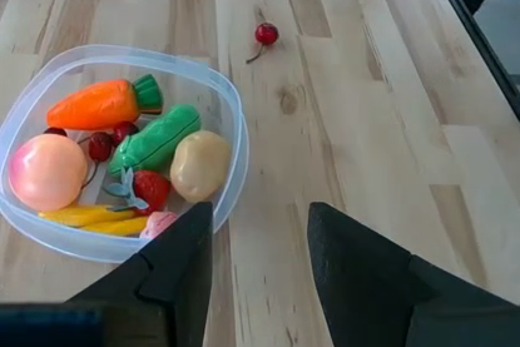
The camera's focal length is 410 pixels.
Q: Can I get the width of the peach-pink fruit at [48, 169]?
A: roughly 5.4 centimeters
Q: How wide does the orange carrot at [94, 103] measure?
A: Around 3.9 centimeters, I'd say.
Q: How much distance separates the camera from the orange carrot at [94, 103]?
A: It's 31.8 centimeters away.
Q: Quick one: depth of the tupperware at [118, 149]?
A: Approximately 31.4 centimeters.
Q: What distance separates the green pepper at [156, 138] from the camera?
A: Estimated at 31.7 centimeters.
